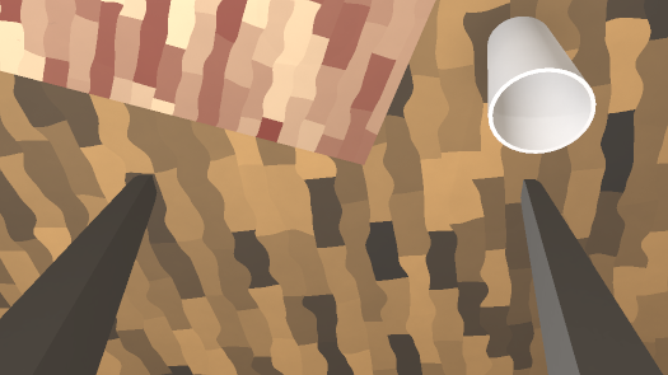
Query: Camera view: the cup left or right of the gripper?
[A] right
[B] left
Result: [A]
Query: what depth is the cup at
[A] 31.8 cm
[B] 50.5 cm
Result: [B]
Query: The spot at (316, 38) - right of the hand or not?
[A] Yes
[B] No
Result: [B]
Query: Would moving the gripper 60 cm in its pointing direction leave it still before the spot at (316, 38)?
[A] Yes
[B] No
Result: [B]
